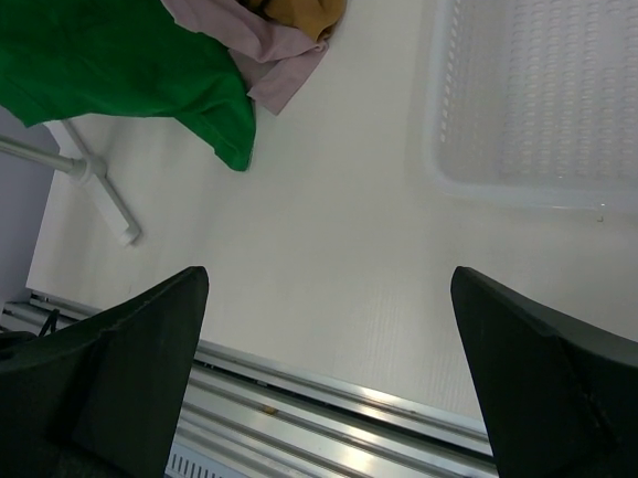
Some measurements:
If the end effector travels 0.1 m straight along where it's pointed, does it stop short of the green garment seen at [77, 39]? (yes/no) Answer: yes
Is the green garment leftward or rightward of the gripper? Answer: left
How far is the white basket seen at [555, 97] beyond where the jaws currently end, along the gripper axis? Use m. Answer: about 0.261 m
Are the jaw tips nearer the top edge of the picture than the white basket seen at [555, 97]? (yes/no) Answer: no
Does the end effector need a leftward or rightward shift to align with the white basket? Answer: right
